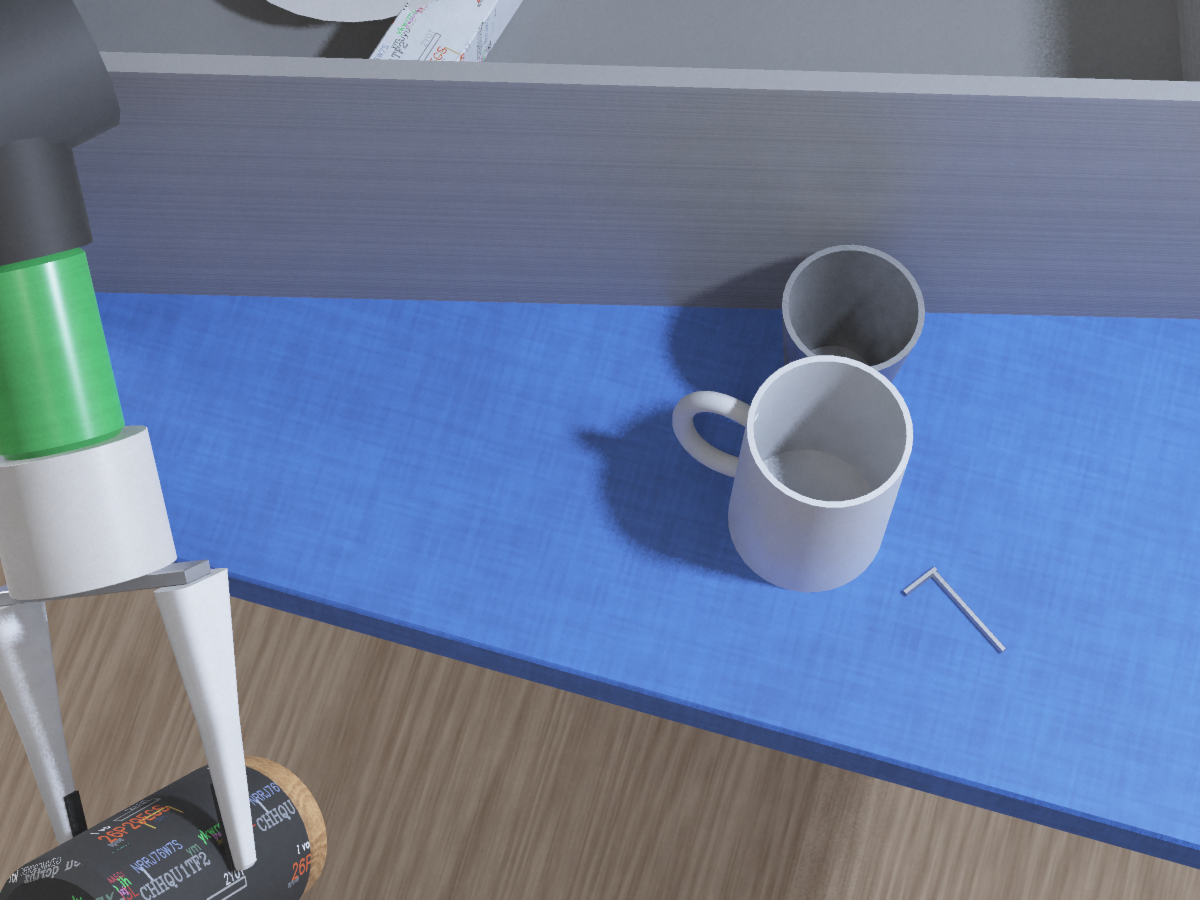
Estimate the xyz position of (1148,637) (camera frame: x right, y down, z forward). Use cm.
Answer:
(26.6, 9.1, 164.0)

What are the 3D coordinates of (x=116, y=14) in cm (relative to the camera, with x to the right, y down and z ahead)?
(-25.1, -22.6, 174.9)

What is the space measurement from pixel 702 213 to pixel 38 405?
1.335 ft

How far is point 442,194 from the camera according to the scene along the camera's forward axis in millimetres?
1591

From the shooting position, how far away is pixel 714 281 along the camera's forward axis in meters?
1.674

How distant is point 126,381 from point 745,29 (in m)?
0.374

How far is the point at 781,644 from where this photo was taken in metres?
1.629

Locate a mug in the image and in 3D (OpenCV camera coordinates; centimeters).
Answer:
(815, 454), at (10.6, 0.2, 166.6)

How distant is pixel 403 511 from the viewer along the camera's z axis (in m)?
1.648

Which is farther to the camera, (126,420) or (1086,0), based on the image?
(1086,0)

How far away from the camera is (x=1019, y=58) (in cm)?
176.4

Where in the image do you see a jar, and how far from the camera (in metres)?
(187,847), 1.339 metres

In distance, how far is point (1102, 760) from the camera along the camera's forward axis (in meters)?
1.613

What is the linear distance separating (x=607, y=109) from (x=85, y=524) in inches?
13.35

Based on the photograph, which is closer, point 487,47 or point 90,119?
point 90,119

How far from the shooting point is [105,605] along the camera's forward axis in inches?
92.82

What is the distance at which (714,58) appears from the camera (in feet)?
5.760

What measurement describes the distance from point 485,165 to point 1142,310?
1.180ft

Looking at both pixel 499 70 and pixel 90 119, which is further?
pixel 499 70
